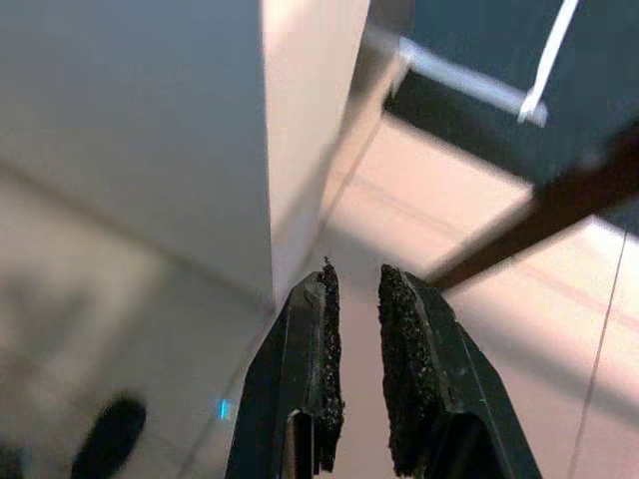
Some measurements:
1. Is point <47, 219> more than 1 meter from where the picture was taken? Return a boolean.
false
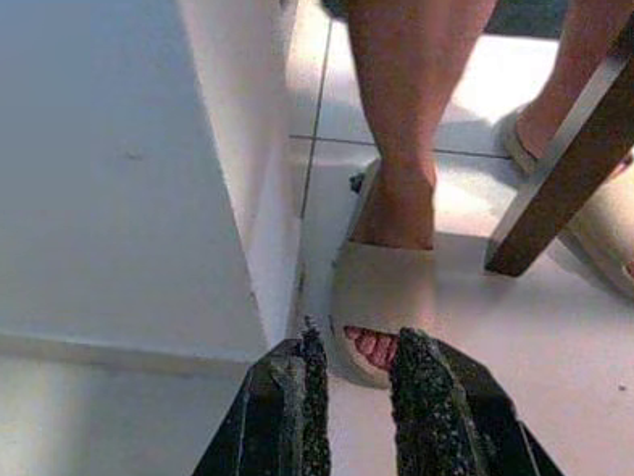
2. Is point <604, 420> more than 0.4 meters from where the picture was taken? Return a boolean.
true
